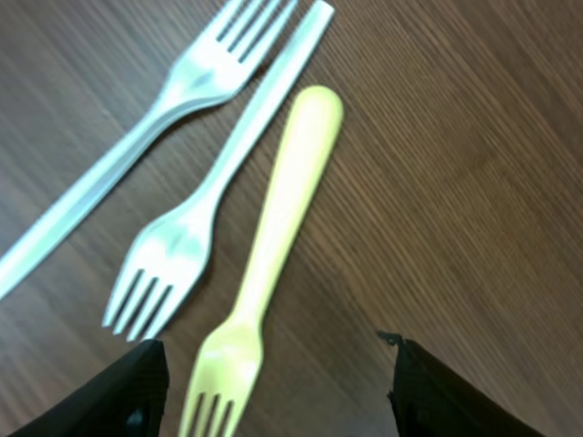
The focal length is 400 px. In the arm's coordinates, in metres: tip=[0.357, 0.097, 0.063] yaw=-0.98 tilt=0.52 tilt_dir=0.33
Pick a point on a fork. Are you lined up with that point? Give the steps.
Fork: pixel (210, 72)
Going straight down, the gripper lands at: (255, 307)
Gap right in the image ~ -0.020 m
Gap up in the image ~ 0.099 m
Image right, in the arm's axes = (cos(yaw), sin(yaw)) = (cos(-0.98), sin(-0.98)) = (0.557, -0.830)
Image up, in the arm's axes = (-sin(yaw), cos(yaw)) = (0.830, 0.557)
Move = gap right * image right + gap up * image up = -0.020 * (0.557, -0.830) + 0.099 * (0.830, 0.557) = (0.071, 0.072) m
New position = tip + move = (0.357, 0.097) + (0.071, 0.072) = (0.428, 0.169) m
Length of the move = sqrt(0.071**2 + 0.072**2) = 0.101 m
Lined up (within 0.02 m)? 0.101 >= 0.02, so no
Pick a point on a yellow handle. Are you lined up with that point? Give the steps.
Yellow handle: pixel (311, 132)
Going straight down, the gripper lands at: (255, 307)
Gap right in the image ~ 0.022 m
Gap up in the image ~ 0.074 m
Image right, in the arm's axes = (cos(yaw), sin(yaw)) = (cos(-0.98), sin(-0.98)) = (0.557, -0.830)
Image up, in the arm's axes = (-sin(yaw), cos(yaw)) = (0.830, 0.557)
Move = gap right * image right + gap up * image up = 0.022 * (0.557, -0.830) + 0.074 * (0.830, 0.557) = (0.074, 0.023) m
New position = tip + move = (0.357, 0.097) + (0.074, 0.023) = (0.431, 0.120) m
Length of the move = sqrt(0.074**2 + 0.023**2) = 0.077 m
Lined up (within 0.02 m)? 0.077 >= 0.02, so no
